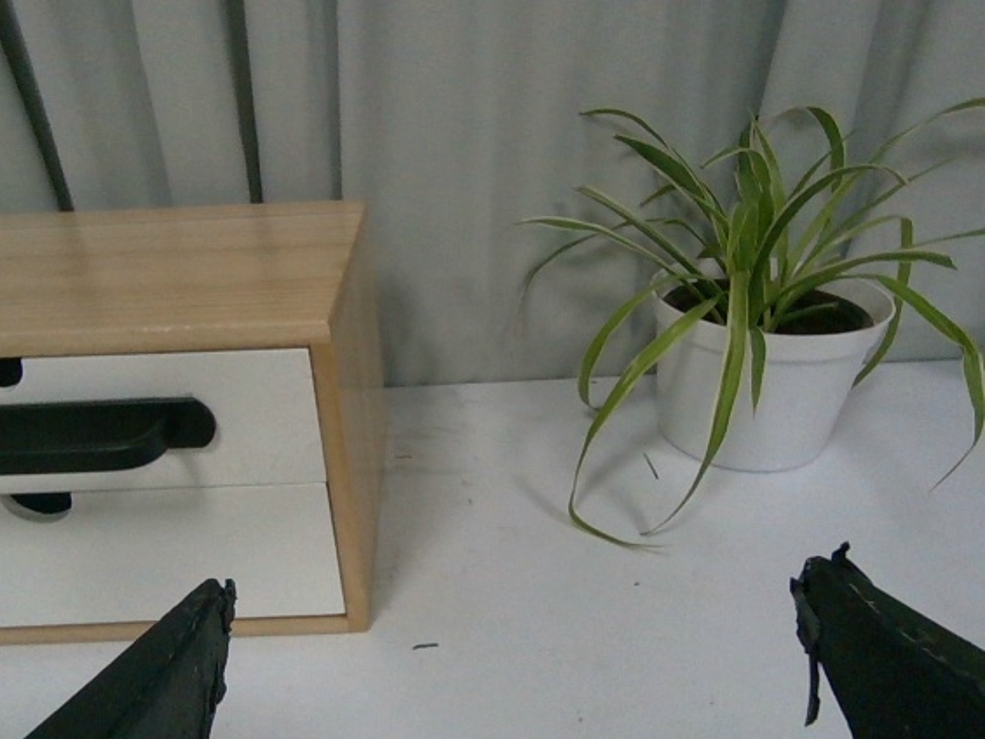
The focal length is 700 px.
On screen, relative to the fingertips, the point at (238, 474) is higher.
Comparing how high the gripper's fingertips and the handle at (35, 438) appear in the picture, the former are lower.
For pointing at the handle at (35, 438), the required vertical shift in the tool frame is down.
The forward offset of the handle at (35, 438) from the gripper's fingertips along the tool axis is 8.2 in.
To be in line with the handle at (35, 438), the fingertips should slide 7.8 in to the left.
